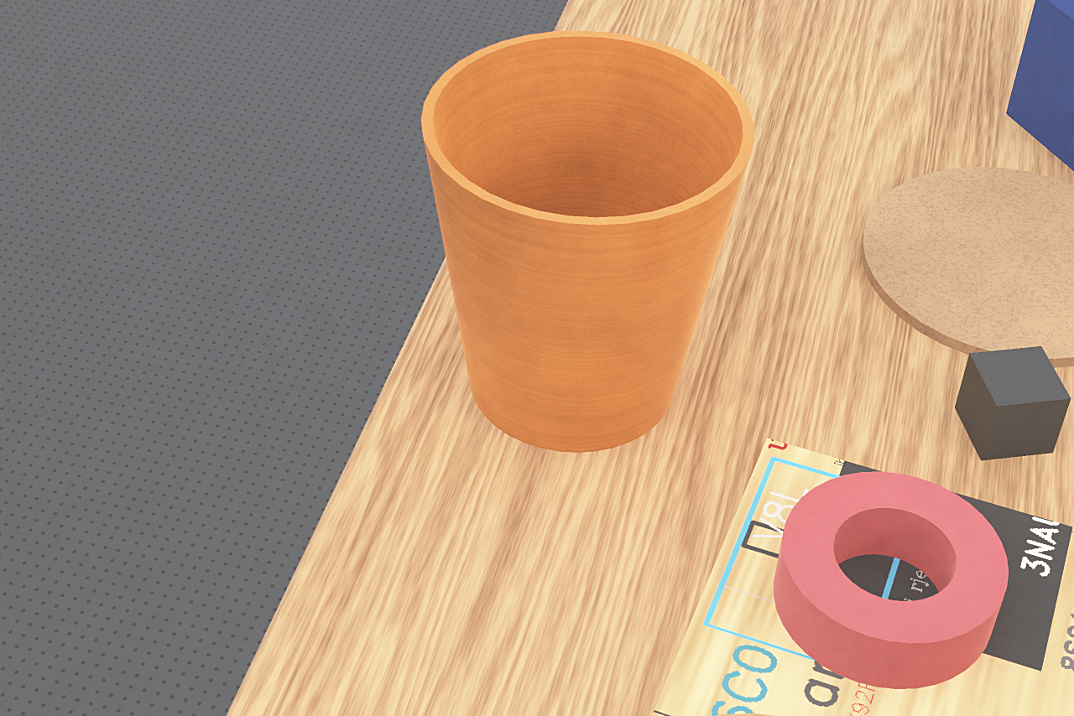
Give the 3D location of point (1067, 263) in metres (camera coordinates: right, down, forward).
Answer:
(0.174, -0.031, 0.569)

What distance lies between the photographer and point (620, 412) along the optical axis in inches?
19.43

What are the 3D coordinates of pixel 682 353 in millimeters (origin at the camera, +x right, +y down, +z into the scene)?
(42, -1, 496)

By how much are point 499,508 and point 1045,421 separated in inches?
6.27

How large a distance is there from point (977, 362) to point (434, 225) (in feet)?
5.167

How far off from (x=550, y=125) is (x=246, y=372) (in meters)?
1.389

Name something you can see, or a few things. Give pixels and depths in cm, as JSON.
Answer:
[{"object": "cup", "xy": [581, 286], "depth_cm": 44.8}]

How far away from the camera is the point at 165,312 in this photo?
1.924 meters

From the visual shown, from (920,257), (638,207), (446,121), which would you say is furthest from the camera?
(920,257)

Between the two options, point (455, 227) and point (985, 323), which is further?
point (985, 323)

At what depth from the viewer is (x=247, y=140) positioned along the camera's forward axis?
2.164 meters

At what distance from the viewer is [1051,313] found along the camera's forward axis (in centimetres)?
55.0

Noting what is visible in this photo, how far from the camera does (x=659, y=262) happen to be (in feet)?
1.468

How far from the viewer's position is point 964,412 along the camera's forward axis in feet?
1.692

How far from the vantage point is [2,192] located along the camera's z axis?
2.072 meters

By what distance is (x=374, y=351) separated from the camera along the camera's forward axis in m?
1.888

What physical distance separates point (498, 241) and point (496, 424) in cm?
8.2

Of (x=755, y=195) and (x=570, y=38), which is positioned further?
(x=755, y=195)
